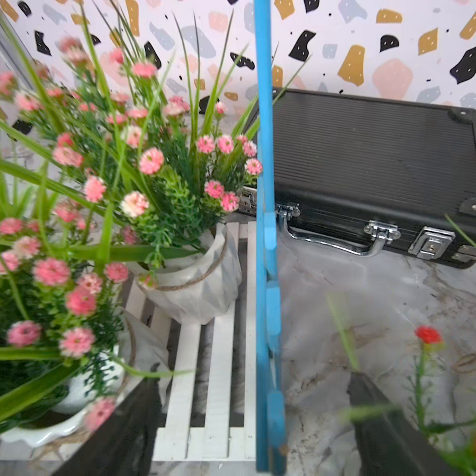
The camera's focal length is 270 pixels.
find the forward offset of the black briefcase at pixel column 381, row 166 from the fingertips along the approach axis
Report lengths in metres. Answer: 0.235 metres along the approach axis.
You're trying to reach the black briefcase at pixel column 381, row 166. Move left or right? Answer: The answer is right.
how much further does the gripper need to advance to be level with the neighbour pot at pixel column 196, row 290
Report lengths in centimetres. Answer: It's 10.6 centimetres.
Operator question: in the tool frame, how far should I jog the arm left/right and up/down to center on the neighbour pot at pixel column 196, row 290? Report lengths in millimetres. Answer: Shift 48 millimetres to the left and 40 millimetres down.
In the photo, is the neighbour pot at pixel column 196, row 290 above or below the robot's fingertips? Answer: The neighbour pot at pixel column 196, row 290 appears above the robot's fingertips in the photo.
